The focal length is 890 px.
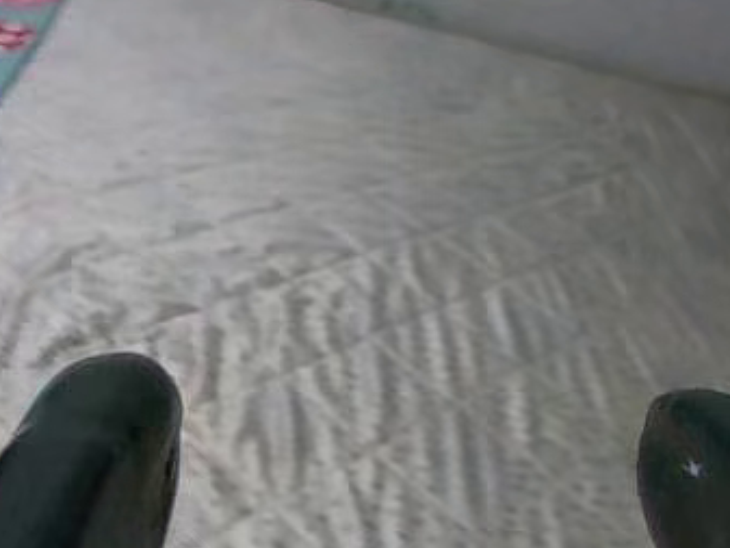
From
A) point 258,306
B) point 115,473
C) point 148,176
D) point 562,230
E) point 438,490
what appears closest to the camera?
point 115,473

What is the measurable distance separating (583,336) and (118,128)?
1.653 feet

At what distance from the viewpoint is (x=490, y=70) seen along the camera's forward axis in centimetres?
132.9

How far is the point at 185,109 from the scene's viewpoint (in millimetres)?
972

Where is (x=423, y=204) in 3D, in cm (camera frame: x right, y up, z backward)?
(6.2, 7.1, -92.8)

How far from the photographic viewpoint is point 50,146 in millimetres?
841

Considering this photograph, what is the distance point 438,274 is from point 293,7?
659 mm

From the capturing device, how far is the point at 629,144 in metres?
1.23

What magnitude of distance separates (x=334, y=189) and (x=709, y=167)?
1.991 ft

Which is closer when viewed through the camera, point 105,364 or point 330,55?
point 105,364

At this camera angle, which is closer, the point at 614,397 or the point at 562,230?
the point at 614,397

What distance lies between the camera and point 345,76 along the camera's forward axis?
1.16 m

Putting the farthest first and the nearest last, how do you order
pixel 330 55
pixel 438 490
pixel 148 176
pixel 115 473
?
pixel 330 55 → pixel 148 176 → pixel 438 490 → pixel 115 473

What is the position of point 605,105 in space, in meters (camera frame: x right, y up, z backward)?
(0.359, 0.249, -1.336)

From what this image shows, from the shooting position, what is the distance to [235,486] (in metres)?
0.55

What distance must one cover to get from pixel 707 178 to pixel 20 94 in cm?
86.9

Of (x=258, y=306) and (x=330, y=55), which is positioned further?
(x=330, y=55)

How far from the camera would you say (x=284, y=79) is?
1.11 meters

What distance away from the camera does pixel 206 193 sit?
0.84 metres

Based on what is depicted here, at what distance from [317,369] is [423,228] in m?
0.27

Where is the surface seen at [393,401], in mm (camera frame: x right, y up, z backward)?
(22, -98, -658)

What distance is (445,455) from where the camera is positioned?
0.62m

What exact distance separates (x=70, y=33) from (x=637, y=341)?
0.73 meters
